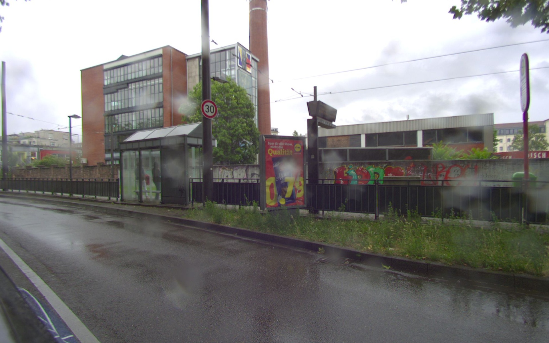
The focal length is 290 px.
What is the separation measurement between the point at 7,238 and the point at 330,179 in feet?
26.8

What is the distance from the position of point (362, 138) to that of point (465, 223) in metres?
18.6

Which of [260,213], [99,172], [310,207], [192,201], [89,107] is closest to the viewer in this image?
[260,213]

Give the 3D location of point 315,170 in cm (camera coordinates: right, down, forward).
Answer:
(128, 0, 803)

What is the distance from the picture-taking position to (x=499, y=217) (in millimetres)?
4973

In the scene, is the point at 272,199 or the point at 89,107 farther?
the point at 89,107

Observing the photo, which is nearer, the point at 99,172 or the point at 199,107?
the point at 199,107

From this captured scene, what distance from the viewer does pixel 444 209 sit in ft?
19.6

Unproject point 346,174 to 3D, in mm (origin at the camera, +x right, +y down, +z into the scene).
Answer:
(4519, 217, 17000)

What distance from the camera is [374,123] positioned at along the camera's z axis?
22.5 m

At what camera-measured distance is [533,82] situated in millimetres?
5659

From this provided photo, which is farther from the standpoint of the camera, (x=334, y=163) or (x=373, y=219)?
(x=334, y=163)

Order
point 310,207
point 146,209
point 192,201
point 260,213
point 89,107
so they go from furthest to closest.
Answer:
point 89,107, point 146,209, point 192,201, point 310,207, point 260,213

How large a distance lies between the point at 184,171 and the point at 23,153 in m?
68.7

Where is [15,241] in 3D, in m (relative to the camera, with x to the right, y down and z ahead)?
(-5.88, 1.58, 6.58)

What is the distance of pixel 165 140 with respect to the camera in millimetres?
11034

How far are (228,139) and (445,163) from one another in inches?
840

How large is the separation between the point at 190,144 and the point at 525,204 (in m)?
9.64

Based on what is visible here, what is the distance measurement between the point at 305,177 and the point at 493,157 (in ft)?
44.6

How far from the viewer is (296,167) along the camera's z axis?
7.51m

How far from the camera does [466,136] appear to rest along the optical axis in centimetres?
2334

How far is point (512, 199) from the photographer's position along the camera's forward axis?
587cm

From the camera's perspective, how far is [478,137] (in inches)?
886
